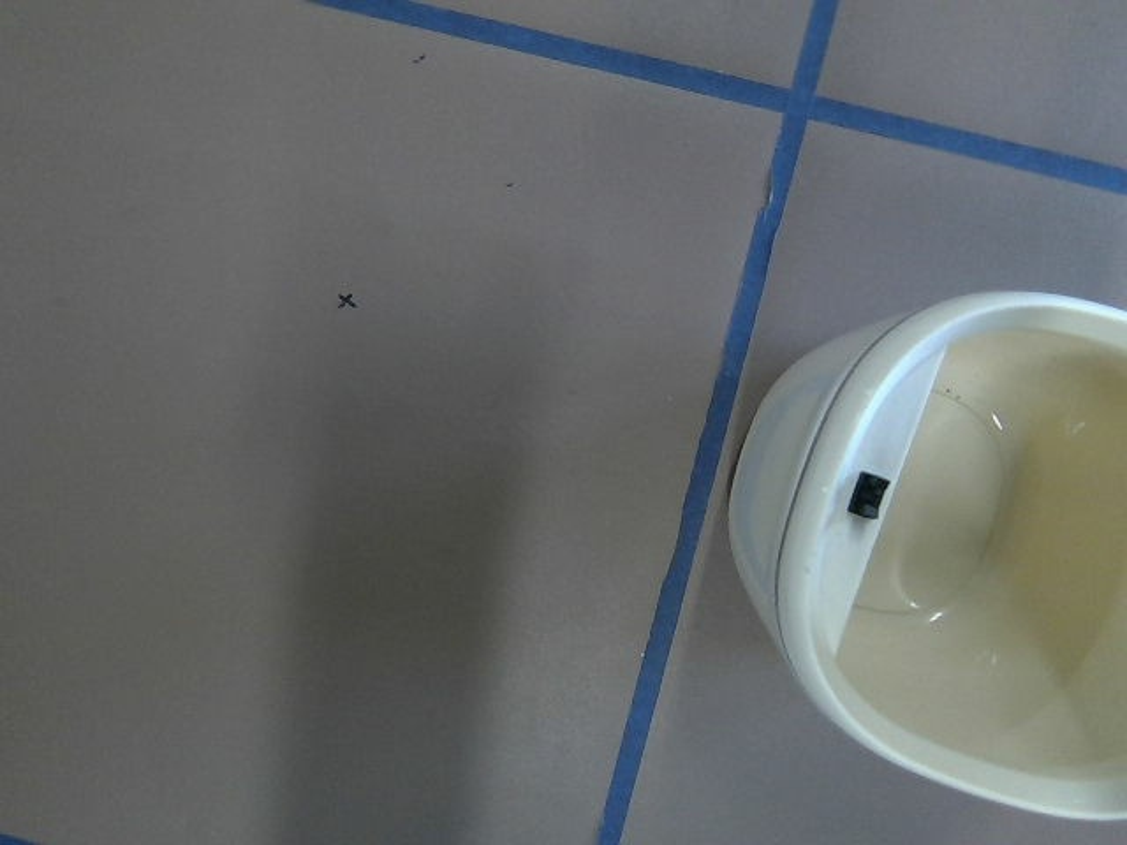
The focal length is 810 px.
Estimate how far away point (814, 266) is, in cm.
34.5
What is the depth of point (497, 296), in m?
0.35
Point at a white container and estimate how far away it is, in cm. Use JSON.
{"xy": [953, 625], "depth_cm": 33.8}
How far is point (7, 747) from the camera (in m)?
0.37
